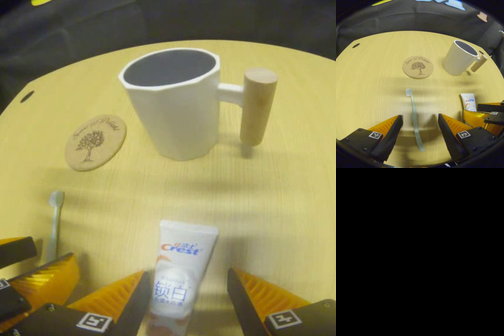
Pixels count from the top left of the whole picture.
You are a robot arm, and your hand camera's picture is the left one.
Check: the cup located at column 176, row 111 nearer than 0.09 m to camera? no
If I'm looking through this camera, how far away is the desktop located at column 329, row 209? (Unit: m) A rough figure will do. 0.13 m.
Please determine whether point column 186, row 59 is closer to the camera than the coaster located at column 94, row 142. yes
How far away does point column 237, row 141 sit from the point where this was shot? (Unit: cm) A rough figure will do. 20 cm from the camera.
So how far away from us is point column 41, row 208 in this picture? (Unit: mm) I'd say 208 mm.
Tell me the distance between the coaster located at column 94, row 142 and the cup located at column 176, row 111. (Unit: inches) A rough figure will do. Estimated: 6 in.
